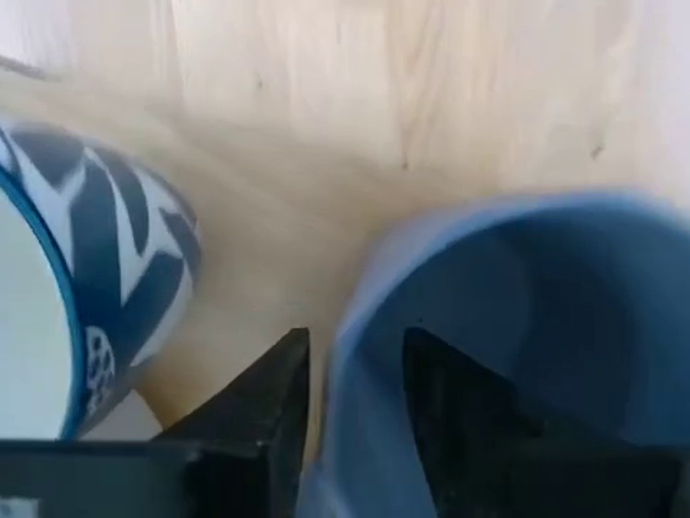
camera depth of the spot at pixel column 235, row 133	17.8 cm
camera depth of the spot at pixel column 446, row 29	21.1 cm
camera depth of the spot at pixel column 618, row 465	4.3 cm
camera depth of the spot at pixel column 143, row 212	11.0 cm
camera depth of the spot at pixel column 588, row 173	22.2 cm
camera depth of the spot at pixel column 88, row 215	8.4 cm
